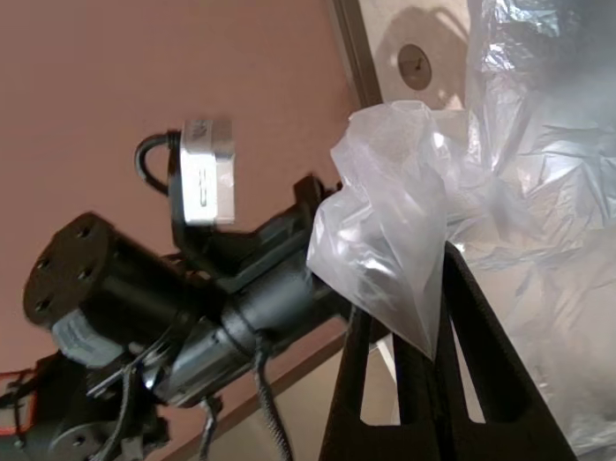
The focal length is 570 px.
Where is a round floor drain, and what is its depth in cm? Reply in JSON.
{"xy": [414, 63], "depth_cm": 72.3}
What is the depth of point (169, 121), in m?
0.650
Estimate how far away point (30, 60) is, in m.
0.555
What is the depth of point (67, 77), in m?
0.579
